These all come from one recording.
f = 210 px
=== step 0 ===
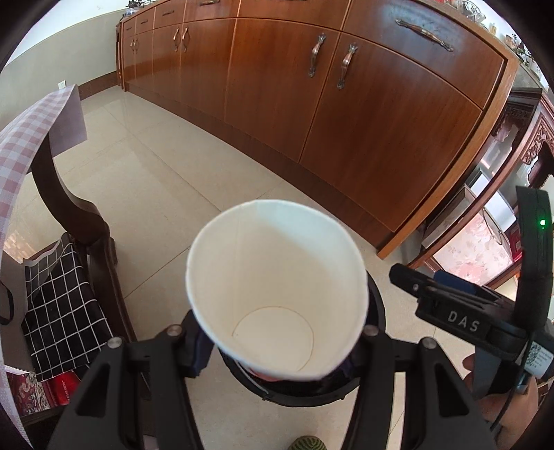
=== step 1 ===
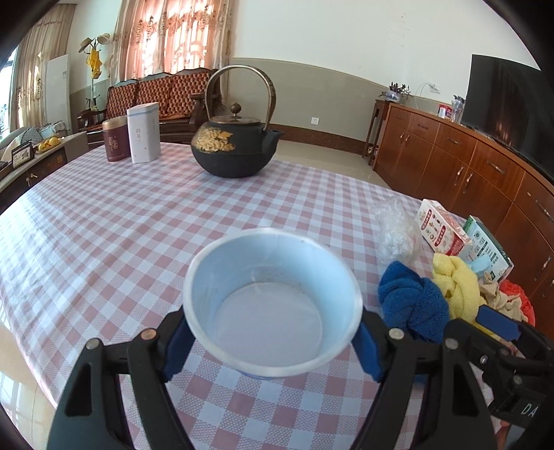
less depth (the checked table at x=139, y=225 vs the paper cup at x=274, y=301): the paper cup
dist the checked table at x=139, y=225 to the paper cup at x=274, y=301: 7.7 inches
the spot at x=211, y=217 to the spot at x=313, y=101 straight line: 94.0 inches
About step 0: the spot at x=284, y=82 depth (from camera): 19.8 inches
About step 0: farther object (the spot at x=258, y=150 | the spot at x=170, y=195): the spot at x=258, y=150
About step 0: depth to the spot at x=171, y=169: 28.0 inches
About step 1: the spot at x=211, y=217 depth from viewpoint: 9.9 inches
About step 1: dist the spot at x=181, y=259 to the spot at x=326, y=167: 71.0 inches
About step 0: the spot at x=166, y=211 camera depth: 23.5 inches
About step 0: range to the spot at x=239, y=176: 29.2 inches
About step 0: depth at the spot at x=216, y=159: 30.7 inches
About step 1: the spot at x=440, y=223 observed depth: 9.0 inches
